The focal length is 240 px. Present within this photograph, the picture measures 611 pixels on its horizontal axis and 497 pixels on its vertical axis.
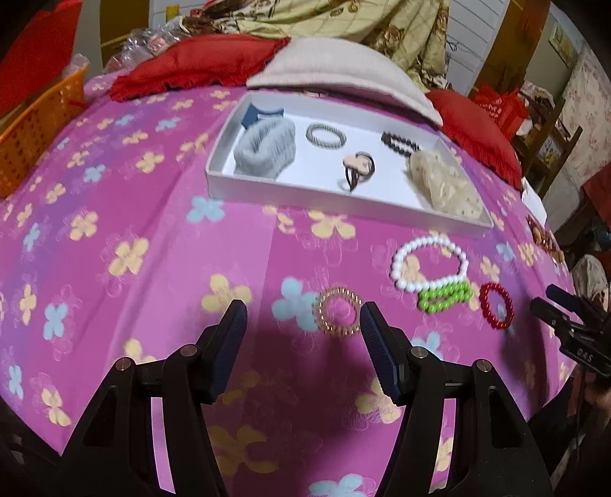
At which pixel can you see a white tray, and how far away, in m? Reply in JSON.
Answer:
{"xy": [290, 189], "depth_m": 0.195}

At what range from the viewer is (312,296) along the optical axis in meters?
0.176

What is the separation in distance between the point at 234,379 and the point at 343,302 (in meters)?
0.098

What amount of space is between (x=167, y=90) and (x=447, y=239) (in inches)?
21.69

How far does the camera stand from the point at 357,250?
20.7 centimetres

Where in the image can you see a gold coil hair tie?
(338, 312)

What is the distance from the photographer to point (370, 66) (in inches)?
14.16

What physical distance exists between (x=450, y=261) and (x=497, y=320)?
9.1 centimetres

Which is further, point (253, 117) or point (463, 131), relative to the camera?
point (463, 131)

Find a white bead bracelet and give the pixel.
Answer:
[429, 263]

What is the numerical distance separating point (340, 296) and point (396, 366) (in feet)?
0.356

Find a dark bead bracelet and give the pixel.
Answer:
[401, 142]

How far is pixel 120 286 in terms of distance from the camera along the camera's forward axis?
0.476 feet

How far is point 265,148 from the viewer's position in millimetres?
194

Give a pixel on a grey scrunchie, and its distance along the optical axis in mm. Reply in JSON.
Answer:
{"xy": [267, 149], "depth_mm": 194}

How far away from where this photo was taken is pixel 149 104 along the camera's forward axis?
0.308 m

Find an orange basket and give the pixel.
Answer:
[34, 126]

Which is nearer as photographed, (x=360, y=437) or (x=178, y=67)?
(x=360, y=437)

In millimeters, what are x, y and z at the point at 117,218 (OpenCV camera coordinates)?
(-180, -31, 176)

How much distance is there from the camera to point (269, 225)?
204 millimetres

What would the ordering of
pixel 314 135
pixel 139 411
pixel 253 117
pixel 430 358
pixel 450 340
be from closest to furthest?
1. pixel 139 411
2. pixel 430 358
3. pixel 450 340
4. pixel 253 117
5. pixel 314 135

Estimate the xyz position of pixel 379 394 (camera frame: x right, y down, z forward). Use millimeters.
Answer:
(56, 105, 142)

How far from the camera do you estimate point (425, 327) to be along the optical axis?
177 mm
